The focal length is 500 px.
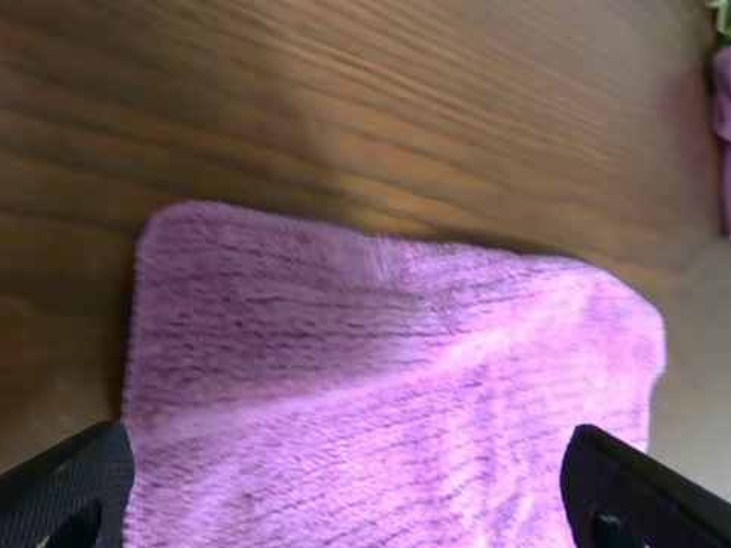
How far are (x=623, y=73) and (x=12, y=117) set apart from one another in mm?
366

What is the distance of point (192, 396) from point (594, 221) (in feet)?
0.843

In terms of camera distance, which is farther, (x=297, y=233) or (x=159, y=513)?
(x=297, y=233)

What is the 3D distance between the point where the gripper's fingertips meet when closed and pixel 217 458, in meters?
0.056

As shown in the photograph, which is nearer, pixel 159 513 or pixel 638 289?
pixel 159 513

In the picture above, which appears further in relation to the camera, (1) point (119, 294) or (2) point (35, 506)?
(1) point (119, 294)

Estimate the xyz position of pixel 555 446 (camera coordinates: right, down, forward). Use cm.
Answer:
(9.2, 8.4, 24.3)

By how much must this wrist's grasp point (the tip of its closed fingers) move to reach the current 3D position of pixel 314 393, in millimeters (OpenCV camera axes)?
(-11, 4, 61)

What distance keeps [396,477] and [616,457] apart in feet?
0.363

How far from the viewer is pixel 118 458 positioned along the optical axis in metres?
0.089

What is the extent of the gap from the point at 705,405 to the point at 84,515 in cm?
44.0

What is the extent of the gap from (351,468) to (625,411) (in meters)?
0.198

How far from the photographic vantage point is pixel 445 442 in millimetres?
196

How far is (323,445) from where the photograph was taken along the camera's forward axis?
0.158 m

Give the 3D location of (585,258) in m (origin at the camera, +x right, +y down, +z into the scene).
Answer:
(0.125, -0.009, 0.288)

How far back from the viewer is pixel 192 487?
0.130 meters

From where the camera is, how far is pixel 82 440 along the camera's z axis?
3.14 inches

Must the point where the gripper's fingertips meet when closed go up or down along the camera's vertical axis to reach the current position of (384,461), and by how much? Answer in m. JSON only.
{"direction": "down", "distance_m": 0.032}

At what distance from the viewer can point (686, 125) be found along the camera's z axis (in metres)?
0.419

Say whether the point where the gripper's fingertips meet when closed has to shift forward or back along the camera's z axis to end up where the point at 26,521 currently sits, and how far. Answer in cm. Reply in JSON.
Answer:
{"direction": "back", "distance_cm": 3.1}

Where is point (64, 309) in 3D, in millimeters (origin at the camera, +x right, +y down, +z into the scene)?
(-74, 9, 118)

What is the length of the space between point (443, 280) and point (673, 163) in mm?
298

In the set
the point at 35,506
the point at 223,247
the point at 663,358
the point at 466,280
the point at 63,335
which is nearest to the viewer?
the point at 35,506

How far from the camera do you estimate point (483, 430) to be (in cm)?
21.1

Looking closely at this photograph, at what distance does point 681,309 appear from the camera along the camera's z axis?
14.77 inches

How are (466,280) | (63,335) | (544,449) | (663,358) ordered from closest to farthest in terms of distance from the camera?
(63,335), (466,280), (544,449), (663,358)

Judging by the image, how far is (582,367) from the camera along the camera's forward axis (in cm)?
26.6
